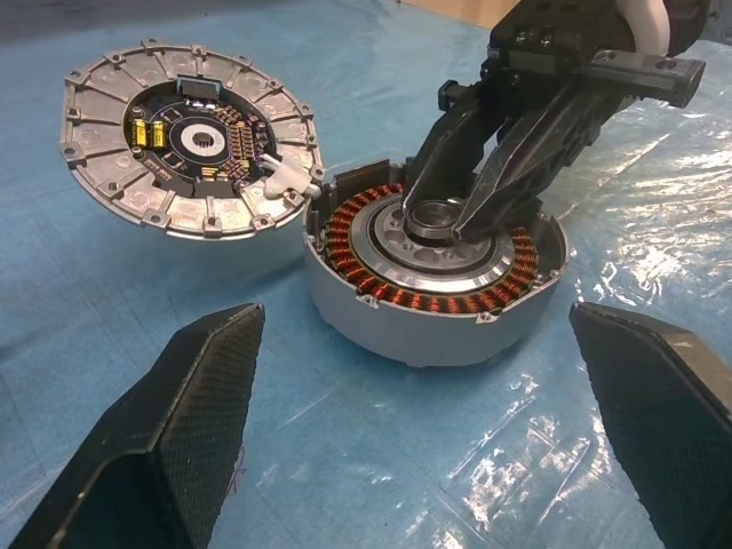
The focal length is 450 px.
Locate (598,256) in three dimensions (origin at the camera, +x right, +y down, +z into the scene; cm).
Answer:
(11.5, -1.1, 22.2)

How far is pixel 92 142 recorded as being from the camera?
5.61 inches

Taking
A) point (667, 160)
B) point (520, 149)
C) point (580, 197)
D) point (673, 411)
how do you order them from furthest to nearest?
point (667, 160)
point (580, 197)
point (520, 149)
point (673, 411)

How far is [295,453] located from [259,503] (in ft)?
0.06

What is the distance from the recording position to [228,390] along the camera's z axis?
0.08 metres

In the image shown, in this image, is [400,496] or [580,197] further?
[580,197]

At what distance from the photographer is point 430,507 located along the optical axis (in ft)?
0.43

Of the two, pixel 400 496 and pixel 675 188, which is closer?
pixel 400 496

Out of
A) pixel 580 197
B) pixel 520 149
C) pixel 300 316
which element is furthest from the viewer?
pixel 580 197

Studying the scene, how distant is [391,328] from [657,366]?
76mm

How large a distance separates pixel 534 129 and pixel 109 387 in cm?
17.4

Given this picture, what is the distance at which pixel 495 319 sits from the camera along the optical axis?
13.6 centimetres

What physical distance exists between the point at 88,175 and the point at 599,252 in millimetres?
223

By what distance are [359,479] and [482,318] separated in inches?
2.43

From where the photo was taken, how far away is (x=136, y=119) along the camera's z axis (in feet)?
0.52

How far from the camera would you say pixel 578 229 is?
0.777 feet

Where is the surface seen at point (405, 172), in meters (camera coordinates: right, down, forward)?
(0.016, -0.047, 0.195)

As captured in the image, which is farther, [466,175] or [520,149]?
[466,175]

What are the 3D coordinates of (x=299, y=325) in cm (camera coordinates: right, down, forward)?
(-2.7, 1.8, 17.8)

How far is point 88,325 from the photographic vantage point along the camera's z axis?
0.17 metres

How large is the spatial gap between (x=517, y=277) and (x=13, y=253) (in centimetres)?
21.5

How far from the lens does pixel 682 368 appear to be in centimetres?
6.7

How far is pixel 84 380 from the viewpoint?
0.505ft
